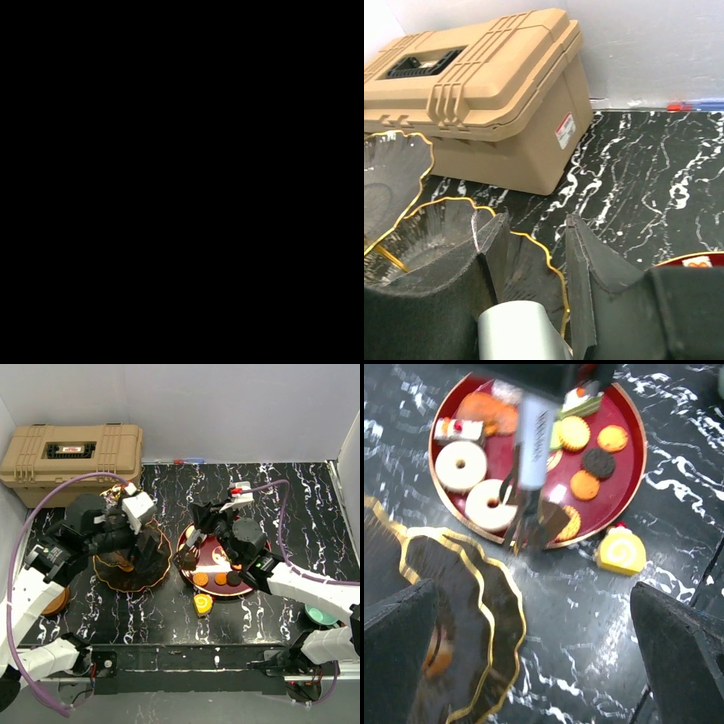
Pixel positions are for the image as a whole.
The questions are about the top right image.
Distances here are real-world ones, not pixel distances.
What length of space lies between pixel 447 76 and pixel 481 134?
100 millimetres

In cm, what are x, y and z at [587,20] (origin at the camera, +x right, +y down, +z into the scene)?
(7.4, -26.9, 54.7)

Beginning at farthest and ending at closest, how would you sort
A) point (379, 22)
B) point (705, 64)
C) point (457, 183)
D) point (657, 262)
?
point (379, 22) > point (457, 183) > point (705, 64) > point (657, 262)

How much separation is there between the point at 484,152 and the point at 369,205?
0.24 metres

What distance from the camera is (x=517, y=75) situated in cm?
40.4

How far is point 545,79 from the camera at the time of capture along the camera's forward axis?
17.15 inches

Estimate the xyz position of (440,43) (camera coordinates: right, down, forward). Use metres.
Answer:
(-0.175, -0.231, 0.557)

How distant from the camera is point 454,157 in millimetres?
558

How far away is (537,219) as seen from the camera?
1.672ft

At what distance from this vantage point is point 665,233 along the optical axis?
41.3 cm

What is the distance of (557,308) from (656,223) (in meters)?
0.17

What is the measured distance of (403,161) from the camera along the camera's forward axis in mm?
269

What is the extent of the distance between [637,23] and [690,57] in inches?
3.89

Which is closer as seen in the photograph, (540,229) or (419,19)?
(540,229)

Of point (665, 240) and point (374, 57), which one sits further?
point (374, 57)

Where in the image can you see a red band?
(565, 129)

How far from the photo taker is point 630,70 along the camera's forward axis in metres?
0.57

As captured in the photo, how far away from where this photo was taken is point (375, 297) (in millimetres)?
34
